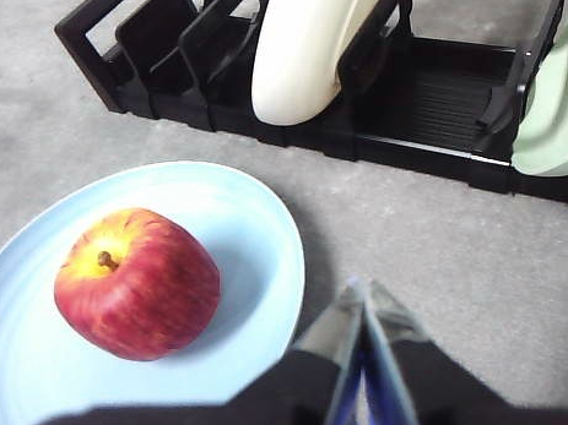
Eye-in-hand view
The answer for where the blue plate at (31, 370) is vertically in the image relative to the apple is down.
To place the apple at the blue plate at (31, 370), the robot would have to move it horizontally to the left in the image.
